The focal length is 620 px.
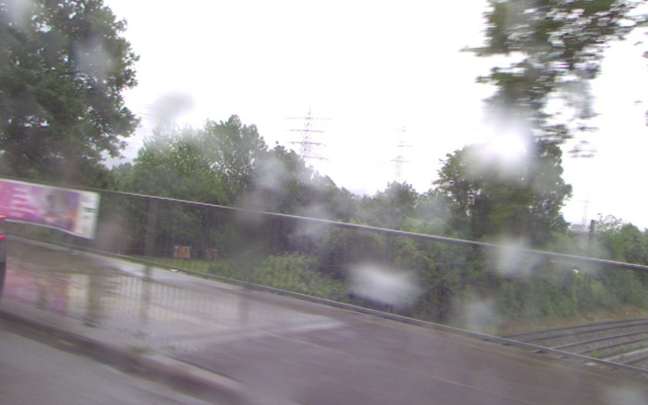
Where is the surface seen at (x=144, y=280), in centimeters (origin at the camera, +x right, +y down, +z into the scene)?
(-275, 115, 954)

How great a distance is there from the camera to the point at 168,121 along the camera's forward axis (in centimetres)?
6199

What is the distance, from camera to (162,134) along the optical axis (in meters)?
61.4

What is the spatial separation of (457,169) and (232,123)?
24.8 m

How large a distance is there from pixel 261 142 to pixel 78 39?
36716 mm

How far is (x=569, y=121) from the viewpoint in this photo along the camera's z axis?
10.8 meters

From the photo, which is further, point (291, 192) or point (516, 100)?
point (291, 192)

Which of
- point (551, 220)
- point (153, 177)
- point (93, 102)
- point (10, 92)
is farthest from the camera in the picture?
point (551, 220)

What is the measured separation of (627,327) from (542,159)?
4.69 metres

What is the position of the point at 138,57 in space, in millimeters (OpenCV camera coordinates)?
(-11475, -8653, 38842)

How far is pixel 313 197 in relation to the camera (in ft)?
237

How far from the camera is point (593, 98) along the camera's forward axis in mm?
10355

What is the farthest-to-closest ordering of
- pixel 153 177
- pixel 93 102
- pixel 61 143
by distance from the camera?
pixel 153 177
pixel 93 102
pixel 61 143

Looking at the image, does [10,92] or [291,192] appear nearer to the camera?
[10,92]

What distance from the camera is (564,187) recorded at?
68.7m

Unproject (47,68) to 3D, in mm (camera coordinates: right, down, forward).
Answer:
(-15131, -7013, 34223)

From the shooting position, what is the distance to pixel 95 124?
124ft

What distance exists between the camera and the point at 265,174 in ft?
223

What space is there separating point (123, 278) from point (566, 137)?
7553mm

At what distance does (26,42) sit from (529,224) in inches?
2050

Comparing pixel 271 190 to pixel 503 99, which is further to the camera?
pixel 271 190

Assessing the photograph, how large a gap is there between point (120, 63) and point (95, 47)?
4.79 feet

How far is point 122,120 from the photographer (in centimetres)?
3869
